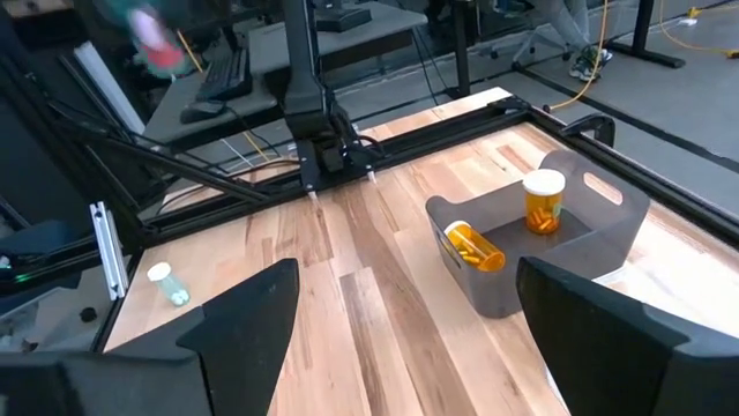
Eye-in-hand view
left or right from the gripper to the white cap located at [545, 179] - Right
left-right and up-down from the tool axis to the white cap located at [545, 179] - Right: 18.6 centimetres, down: 6.8 centimetres
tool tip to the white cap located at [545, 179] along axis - 32.7 centimetres
